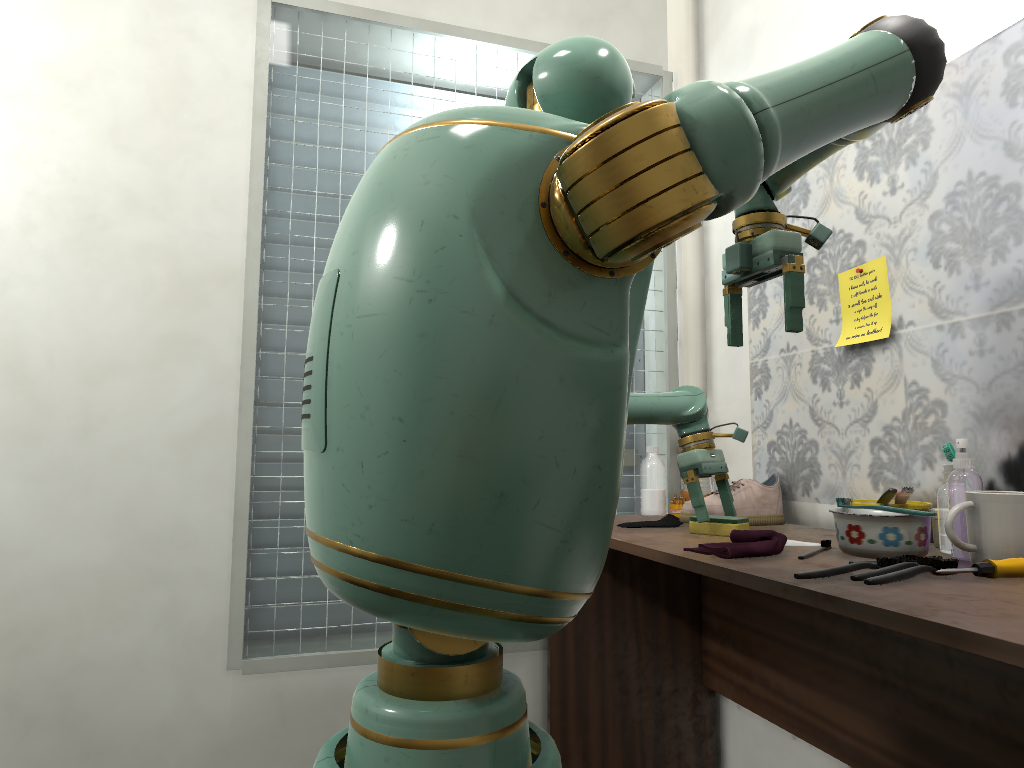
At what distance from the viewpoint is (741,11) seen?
1.768 meters

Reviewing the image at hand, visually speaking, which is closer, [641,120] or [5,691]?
[641,120]

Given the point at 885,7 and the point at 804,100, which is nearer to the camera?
the point at 804,100

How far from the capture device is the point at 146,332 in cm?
145.5

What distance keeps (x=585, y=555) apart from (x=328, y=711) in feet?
3.728

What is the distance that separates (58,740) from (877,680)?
1531 millimetres

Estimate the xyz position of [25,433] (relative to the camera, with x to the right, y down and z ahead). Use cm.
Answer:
(-96.0, 9.8, 137.1)

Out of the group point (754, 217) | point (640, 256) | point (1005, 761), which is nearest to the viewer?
point (640, 256)

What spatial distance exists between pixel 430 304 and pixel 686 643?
1459 millimetres

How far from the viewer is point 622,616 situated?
1.686 meters

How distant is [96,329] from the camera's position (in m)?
1.427

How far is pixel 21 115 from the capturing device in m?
1.423

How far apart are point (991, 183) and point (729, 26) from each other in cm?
95.5

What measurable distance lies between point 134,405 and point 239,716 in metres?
0.678

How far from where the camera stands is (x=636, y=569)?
170.9 cm

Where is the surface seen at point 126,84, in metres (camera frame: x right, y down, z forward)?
(-0.826, -0.642, 1.490)

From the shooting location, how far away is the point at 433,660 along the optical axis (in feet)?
2.155

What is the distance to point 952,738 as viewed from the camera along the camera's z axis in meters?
1.086

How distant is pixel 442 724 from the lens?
0.616 metres

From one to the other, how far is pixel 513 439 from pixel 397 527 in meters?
0.119

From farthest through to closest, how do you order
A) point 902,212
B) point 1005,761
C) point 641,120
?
point 902,212
point 1005,761
point 641,120

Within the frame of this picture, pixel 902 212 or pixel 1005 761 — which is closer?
pixel 1005 761

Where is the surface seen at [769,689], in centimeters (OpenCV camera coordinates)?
(55.5, 65.8, 149.7)
